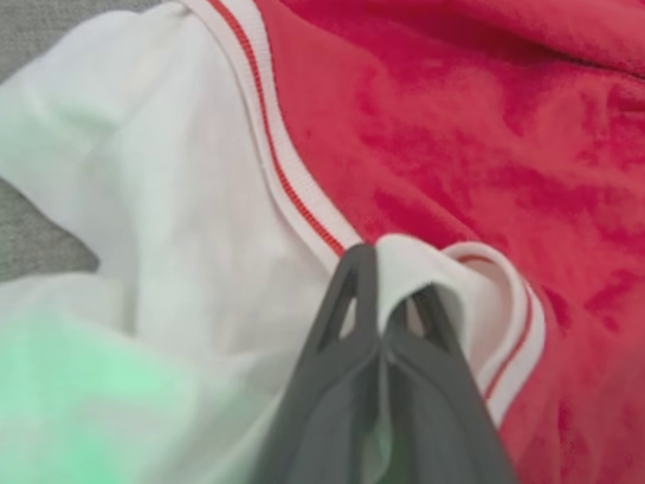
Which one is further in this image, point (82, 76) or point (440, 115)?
point (440, 115)

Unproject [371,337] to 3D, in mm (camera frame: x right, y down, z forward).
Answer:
(6, 12, 77)

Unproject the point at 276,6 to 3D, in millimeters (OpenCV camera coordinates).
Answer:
(-13, -62, 150)

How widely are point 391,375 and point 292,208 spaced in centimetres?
5.8

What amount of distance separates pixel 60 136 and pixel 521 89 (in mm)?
138

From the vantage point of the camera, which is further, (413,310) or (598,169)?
(598,169)

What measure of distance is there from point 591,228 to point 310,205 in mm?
95

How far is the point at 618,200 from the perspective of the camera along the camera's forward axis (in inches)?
6.86

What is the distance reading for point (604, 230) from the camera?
173mm

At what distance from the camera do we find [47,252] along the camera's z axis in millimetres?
118

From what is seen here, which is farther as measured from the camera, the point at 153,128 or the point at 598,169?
the point at 598,169

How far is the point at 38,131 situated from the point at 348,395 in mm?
82

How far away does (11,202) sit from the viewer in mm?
119

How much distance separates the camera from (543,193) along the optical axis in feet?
0.549

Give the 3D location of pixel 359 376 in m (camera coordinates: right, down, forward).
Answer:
(0.004, 0.016, 0.073)

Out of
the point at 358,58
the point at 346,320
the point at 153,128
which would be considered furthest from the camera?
the point at 358,58

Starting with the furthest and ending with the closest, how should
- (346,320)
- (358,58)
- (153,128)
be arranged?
(358,58) → (153,128) → (346,320)

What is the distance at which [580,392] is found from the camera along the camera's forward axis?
139 millimetres

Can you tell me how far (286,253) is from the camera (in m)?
0.123

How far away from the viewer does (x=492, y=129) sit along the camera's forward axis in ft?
0.555

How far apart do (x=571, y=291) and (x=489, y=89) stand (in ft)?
0.222

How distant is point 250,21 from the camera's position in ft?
0.451

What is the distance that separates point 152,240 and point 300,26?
0.076 m
